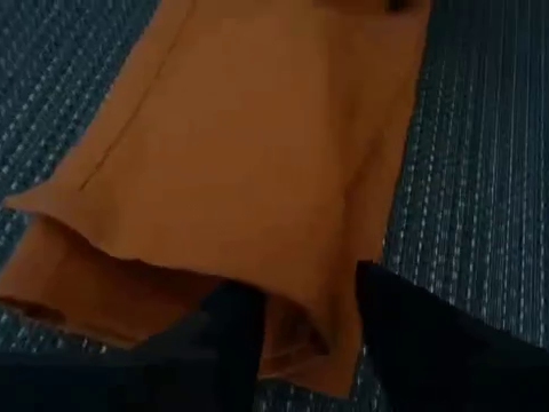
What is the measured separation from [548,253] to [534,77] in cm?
10.2

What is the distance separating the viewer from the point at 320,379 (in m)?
0.119

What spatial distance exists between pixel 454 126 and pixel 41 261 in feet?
0.608

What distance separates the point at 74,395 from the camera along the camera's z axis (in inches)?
1.38

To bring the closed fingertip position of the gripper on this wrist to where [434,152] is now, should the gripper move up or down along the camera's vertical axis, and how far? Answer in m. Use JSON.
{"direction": "up", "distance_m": 0.045}

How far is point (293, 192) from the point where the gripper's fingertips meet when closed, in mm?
33

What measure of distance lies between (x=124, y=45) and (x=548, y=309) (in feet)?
0.725

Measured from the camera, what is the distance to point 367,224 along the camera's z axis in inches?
5.76

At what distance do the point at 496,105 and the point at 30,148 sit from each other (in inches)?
8.70

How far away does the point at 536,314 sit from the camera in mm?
148

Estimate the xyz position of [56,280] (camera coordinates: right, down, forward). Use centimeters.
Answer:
(-7.1, 2.4, 11.9)

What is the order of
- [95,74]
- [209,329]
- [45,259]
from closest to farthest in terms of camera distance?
[209,329] < [45,259] < [95,74]

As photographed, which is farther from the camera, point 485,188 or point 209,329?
point 485,188

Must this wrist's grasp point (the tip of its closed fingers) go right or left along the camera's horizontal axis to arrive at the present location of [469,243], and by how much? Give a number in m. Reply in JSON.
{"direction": "right", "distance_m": 0.074}

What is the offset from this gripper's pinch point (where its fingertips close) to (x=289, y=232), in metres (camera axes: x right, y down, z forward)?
(-0.005, -0.011, 0.013)

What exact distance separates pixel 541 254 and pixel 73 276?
0.613ft

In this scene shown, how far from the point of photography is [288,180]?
133mm

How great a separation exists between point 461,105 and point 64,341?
204 mm

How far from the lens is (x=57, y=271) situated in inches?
4.72

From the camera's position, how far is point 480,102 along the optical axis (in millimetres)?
190

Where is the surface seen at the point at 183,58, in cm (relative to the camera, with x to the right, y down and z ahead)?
(-3.9, -6.2, 15.7)

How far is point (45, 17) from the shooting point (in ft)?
0.582

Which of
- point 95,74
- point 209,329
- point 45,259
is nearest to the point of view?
point 209,329

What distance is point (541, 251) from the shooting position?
0.160 meters

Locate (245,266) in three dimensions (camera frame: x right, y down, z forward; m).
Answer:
(-0.009, 0.019, 0.118)

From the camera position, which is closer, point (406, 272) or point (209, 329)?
point (209, 329)

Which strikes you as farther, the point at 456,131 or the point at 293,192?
the point at 456,131
